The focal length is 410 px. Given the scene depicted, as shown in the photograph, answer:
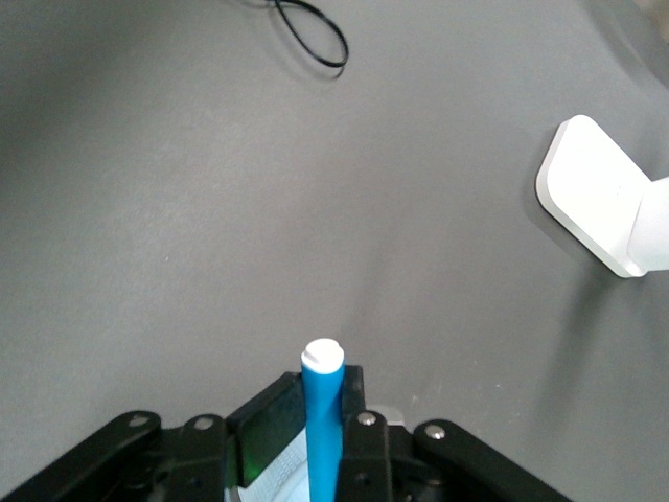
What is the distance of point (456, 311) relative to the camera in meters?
0.35

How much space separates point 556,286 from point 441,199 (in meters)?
0.15

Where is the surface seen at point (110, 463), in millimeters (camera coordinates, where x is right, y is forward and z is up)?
(-55, 97, -51)

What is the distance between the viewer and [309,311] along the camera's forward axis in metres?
0.30

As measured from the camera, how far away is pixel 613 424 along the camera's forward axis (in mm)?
404

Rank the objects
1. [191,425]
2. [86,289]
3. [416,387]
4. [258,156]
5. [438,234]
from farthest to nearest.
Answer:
[438,234]
[416,387]
[258,156]
[86,289]
[191,425]

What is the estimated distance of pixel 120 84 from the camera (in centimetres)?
26.4

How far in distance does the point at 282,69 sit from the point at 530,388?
0.35 metres

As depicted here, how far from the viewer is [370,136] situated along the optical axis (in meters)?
0.33

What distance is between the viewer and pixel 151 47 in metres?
0.27

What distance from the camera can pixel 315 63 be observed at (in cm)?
32.2

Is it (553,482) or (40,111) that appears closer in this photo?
(40,111)

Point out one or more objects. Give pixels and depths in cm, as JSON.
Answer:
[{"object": "blue marker", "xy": [325, 417], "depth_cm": 15.0}]

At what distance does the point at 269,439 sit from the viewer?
11.1 cm

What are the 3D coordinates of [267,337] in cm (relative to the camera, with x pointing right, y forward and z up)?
(-4.9, 28.2, -5.9)

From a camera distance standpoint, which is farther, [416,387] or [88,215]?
[416,387]

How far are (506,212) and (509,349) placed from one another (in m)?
0.13

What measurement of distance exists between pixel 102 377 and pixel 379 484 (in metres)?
0.22
